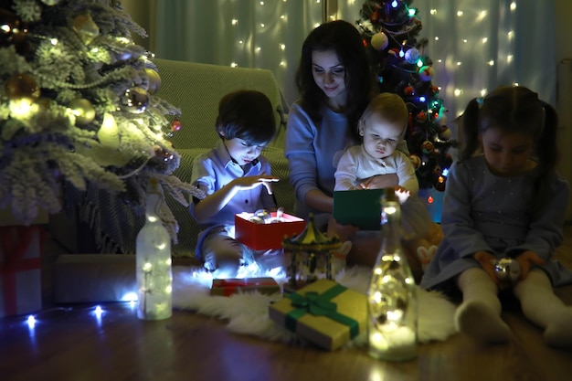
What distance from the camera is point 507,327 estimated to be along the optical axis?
1.15m

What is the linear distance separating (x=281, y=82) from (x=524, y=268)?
252cm

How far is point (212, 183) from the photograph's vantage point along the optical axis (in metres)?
1.78

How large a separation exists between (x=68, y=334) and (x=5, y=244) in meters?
0.28

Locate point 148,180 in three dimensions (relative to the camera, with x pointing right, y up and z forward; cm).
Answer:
(-36, 3, 144)

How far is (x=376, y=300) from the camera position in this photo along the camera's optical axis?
1.06 metres

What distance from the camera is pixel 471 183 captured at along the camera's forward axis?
1.55 meters

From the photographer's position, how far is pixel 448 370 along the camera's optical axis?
102 cm

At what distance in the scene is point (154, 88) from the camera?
1.58 meters

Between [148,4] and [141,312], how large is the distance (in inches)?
114

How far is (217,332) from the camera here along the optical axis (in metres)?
1.24

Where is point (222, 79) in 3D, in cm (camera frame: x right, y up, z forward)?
(-35, 61, 302)

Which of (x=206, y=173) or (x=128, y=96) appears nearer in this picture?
(x=128, y=96)

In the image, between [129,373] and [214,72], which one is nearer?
[129,373]

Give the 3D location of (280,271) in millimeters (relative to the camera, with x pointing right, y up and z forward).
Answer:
(-16, -260, 1754)

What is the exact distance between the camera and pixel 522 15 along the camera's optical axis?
3418 mm

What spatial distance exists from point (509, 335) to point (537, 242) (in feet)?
1.29

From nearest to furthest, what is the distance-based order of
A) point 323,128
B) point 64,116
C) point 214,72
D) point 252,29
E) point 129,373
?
point 129,373 < point 64,116 < point 323,128 < point 214,72 < point 252,29

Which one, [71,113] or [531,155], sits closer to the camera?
[71,113]

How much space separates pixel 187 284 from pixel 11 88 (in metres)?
0.70

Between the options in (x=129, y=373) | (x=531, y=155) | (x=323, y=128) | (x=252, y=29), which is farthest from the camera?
(x=252, y=29)

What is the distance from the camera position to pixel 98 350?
1134mm

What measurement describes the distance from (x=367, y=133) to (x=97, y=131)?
0.86 meters
